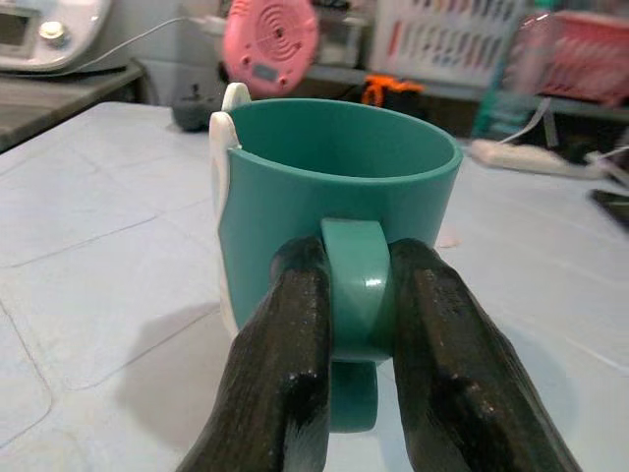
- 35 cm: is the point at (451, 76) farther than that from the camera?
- yes
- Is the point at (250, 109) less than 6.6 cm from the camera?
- no
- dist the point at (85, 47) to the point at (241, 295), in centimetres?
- 66 cm
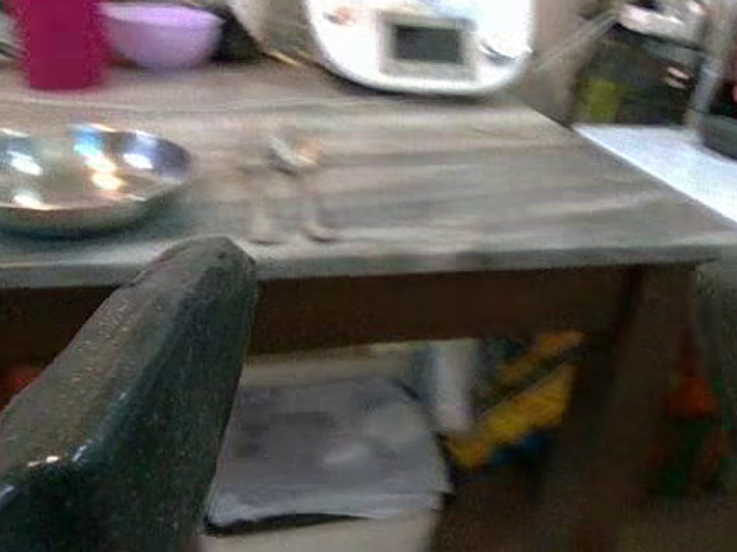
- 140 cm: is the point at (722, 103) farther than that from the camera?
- no
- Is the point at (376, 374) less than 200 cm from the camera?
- yes
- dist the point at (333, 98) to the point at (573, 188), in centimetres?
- 33 cm
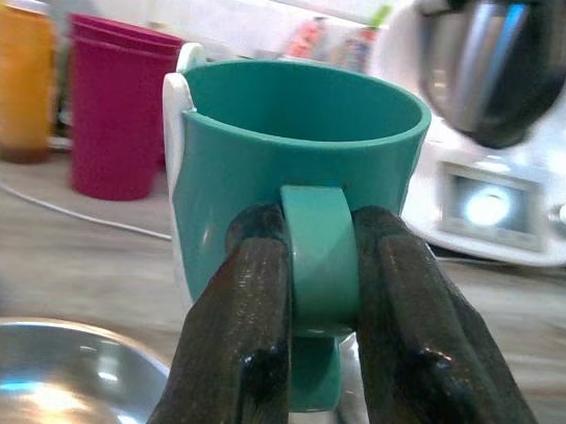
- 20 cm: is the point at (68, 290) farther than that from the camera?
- yes
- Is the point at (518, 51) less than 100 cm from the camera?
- yes
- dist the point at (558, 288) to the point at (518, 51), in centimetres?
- 25 cm
